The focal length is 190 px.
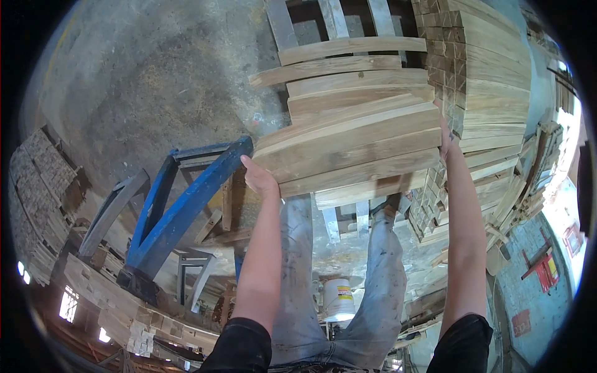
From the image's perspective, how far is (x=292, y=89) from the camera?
19.41 inches

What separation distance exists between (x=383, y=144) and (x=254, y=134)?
53.7 centimetres

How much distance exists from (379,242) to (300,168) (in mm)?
426

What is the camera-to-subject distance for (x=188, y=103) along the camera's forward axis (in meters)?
0.630

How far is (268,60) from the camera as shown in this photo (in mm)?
554

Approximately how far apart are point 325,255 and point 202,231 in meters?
0.882

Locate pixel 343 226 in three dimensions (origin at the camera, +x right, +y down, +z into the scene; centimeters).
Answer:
(22.7, 19.8, 100.0)

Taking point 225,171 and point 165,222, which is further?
point 225,171

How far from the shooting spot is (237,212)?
1.048 meters

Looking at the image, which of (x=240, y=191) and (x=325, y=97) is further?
(x=240, y=191)

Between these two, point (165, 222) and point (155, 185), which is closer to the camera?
point (165, 222)

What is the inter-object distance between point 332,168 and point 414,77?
40.0cm

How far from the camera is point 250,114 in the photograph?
2.265 feet

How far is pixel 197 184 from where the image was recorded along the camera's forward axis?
516mm

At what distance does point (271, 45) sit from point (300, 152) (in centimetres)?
44.1

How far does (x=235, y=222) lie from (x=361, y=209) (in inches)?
30.30

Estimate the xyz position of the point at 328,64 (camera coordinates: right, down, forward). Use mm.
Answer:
(76, -342, 439)

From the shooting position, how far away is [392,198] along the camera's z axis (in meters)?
0.781

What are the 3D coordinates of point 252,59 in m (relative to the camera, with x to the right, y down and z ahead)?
(-0.172, -0.459, 0.545)

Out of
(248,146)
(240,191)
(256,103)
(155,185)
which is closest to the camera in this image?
(155,185)

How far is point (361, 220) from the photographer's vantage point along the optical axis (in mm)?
906

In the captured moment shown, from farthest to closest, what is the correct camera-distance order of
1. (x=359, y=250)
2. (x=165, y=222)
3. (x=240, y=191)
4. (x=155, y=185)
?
(x=359, y=250) → (x=240, y=191) → (x=155, y=185) → (x=165, y=222)

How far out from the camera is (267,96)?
25.29 inches
